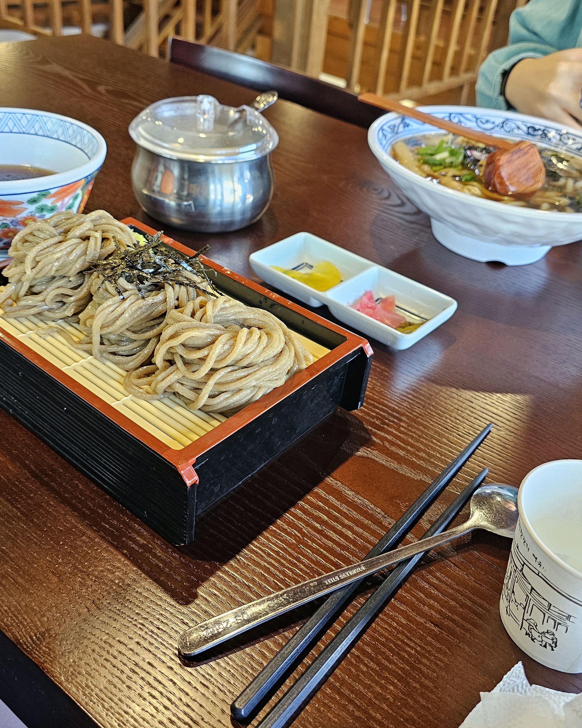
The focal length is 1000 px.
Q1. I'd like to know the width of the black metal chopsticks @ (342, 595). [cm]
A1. 0.8

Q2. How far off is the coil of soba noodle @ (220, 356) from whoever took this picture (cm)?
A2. 53.1

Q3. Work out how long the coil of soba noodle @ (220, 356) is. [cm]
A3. 9.4

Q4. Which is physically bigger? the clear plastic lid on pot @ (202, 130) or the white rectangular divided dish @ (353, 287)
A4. white rectangular divided dish

